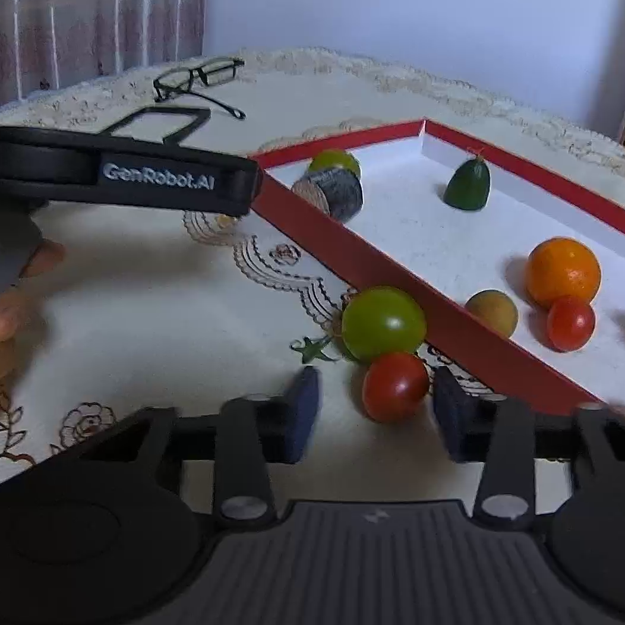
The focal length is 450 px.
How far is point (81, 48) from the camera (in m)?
0.853
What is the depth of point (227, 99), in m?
0.477
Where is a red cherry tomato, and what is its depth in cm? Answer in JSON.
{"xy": [395, 387], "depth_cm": 15.7}
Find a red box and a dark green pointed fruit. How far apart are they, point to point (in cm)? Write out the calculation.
Red box: at (381, 267), depth ≈ 20.3 cm
Dark green pointed fruit: at (467, 185), depth ≈ 30.2 cm
Gap across the image ≈ 8.5 cm
Depth gap = 30.2 − 20.3 = 9.9 cm
Total distance = √(gap across the image² + depth gap²) = √(8.5² + 9.9²) = 13.0 cm
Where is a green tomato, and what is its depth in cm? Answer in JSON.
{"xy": [384, 324], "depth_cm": 17.8}
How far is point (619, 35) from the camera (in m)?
0.741
